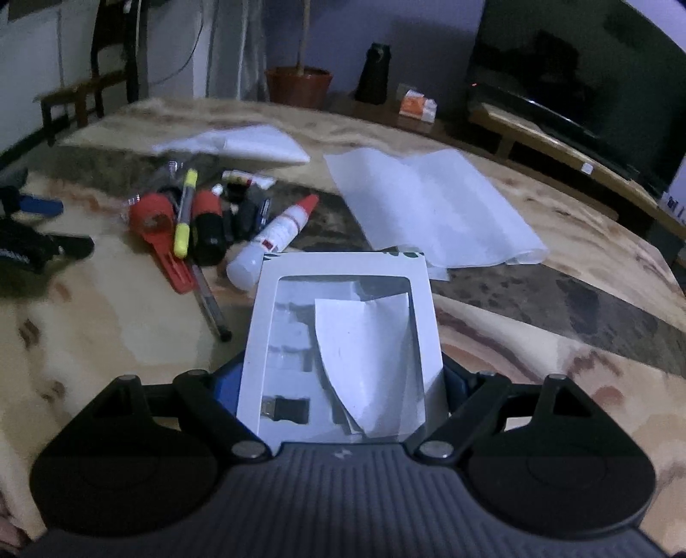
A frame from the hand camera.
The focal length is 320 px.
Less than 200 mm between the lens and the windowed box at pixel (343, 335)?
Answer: yes
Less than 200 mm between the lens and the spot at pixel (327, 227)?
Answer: no
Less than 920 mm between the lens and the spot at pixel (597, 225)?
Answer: yes
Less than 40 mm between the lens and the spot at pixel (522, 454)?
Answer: no
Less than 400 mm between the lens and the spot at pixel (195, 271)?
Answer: yes
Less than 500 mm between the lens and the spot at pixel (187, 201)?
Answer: yes
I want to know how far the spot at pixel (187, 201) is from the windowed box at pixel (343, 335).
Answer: ~207 mm
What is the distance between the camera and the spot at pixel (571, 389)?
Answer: ~72 mm
